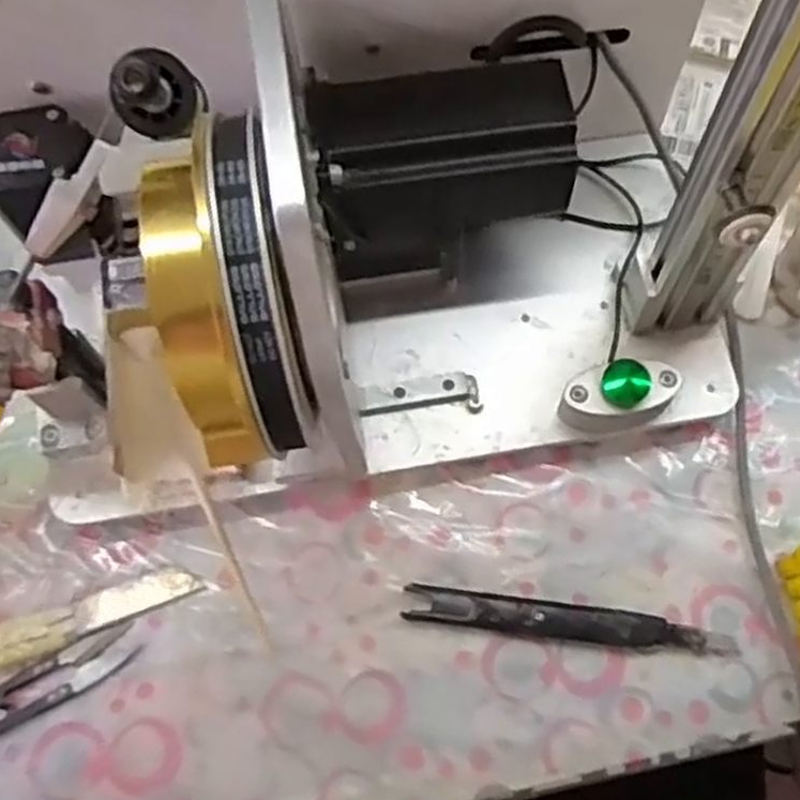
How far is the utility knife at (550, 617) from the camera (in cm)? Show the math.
Opposite edges: (410, 608), (737, 652)
Physical span across the view ≈ 16.2 cm
Apparent span = √((737 - 410)² + (652 - 608)²) = 330 px
Focal length ≈ 860 px
Distance from the camera = focal length × physical span / apparent span = 860 × 16.2 / 330 = 42.2 cm
